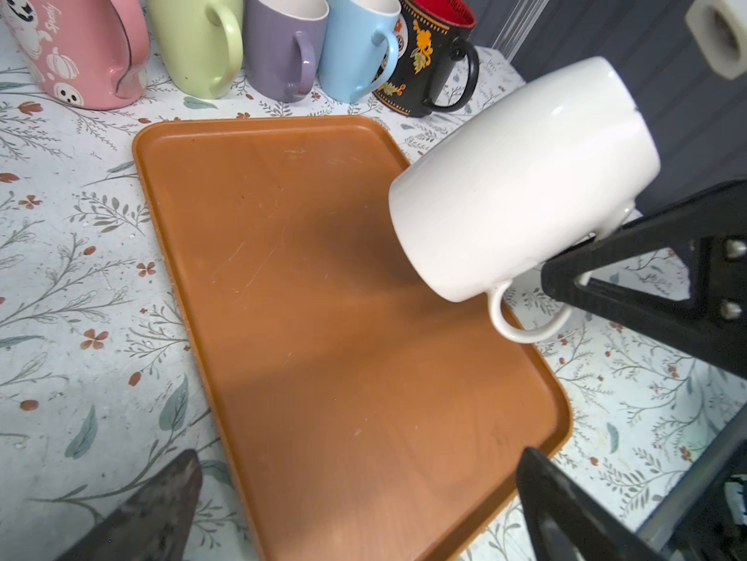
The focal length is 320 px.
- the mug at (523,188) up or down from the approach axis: up
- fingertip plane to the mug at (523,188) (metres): 0.076
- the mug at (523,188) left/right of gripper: right
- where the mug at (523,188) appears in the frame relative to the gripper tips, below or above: above
